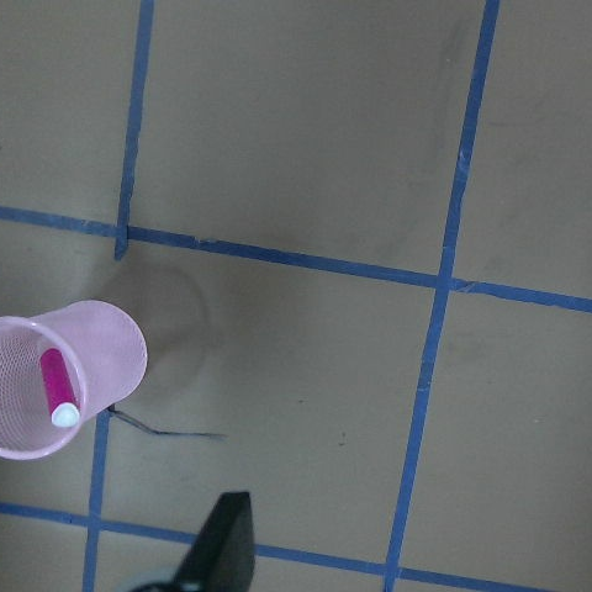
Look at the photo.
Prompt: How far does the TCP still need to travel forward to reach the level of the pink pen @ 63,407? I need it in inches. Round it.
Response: Approx. 7 in.

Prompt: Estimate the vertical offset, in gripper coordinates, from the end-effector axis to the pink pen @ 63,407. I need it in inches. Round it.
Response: 1 in down.

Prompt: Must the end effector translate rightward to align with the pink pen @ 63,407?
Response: No.

